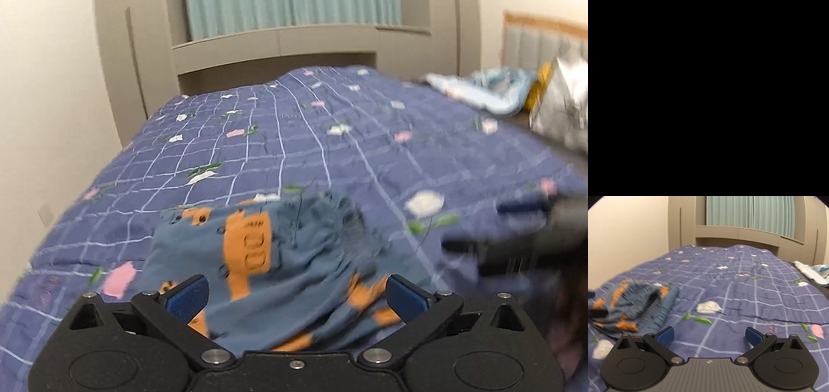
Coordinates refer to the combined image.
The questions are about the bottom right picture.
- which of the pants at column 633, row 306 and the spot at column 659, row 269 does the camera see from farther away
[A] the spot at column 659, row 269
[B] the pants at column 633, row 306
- A
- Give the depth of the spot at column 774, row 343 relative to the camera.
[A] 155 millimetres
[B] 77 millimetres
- B
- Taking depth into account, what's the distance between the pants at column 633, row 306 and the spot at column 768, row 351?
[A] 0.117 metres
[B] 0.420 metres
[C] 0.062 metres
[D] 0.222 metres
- D
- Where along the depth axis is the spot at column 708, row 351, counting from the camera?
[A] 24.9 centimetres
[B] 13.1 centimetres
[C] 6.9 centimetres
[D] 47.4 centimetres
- B
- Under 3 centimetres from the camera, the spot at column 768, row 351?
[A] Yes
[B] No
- B
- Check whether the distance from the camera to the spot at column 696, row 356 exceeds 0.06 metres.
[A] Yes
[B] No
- A
